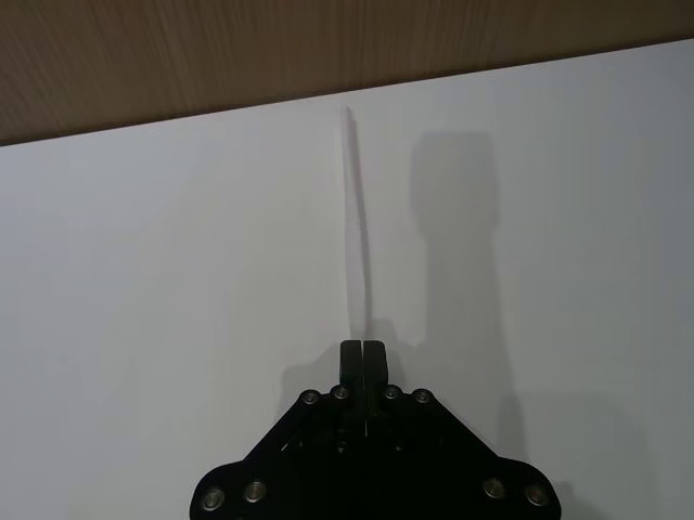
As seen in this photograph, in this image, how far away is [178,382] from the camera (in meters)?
0.181

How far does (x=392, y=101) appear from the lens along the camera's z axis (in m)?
0.310

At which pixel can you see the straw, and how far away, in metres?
(356, 228), 0.233 metres

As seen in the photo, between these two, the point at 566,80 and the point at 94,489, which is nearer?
the point at 94,489

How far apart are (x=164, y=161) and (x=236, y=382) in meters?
0.158

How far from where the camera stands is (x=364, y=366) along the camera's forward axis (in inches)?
6.40

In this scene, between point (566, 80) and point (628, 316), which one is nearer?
point (628, 316)

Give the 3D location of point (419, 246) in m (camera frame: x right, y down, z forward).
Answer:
(0.039, -0.008, 0.226)

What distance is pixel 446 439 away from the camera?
0.130 m

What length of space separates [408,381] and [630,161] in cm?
21.5

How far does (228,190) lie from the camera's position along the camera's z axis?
0.825 feet

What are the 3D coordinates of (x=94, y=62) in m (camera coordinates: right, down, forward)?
(-0.148, -0.118, 0.249)

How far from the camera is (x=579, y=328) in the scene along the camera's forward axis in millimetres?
197

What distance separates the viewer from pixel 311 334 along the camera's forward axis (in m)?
0.195

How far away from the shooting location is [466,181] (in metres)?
0.258

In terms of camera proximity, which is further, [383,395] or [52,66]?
[52,66]

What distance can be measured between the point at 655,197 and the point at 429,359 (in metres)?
0.180

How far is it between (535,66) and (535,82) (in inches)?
1.01
